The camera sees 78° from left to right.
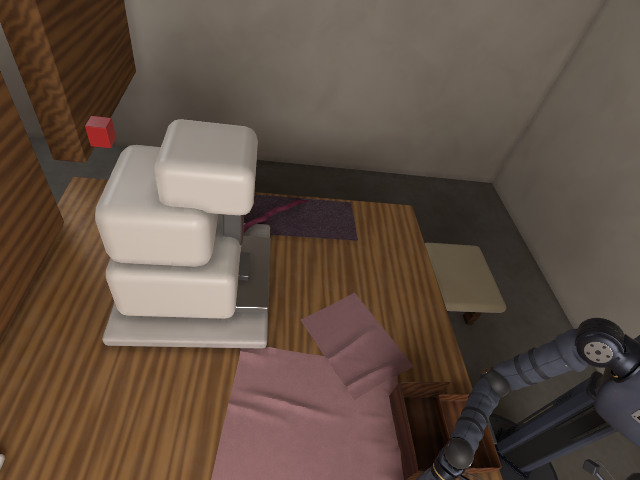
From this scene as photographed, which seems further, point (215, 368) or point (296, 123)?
point (296, 123)

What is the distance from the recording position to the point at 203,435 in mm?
1208

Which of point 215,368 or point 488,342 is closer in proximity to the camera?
point 215,368

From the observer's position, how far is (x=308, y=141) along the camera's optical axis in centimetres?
326.3

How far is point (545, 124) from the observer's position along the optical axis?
3.083 meters

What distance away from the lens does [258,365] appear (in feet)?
4.551

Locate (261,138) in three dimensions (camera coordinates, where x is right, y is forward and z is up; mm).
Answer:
(-477, 3212, 827)

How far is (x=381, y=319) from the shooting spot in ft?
5.273

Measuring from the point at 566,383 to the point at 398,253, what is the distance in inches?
57.86

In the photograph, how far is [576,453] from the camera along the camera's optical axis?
210.6 centimetres

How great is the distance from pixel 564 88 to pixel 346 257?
2348 mm

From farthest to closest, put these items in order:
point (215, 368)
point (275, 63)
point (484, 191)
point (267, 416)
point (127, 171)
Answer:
1. point (484, 191)
2. point (275, 63)
3. point (215, 368)
4. point (267, 416)
5. point (127, 171)

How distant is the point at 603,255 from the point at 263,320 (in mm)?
2270

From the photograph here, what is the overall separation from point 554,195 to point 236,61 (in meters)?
2.511

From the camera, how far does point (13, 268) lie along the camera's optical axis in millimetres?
1325

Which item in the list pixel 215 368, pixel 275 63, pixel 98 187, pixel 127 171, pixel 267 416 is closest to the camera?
pixel 127 171

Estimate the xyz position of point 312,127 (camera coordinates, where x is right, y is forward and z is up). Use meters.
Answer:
(-0.060, 3.168, 0.904)

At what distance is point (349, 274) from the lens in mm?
1739

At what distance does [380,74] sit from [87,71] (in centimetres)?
189.2

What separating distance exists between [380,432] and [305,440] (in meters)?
0.251

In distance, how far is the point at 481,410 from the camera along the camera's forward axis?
113.3cm

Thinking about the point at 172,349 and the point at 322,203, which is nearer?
the point at 172,349

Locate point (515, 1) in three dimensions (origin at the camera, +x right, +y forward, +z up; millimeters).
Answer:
(1280, 2581, 1561)
